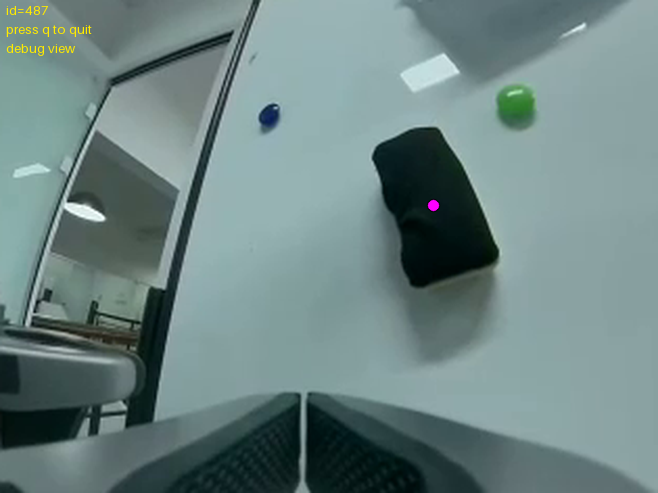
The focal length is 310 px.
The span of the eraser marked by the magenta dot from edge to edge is 2.1 in.
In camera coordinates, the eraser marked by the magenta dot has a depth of 7.1 in.
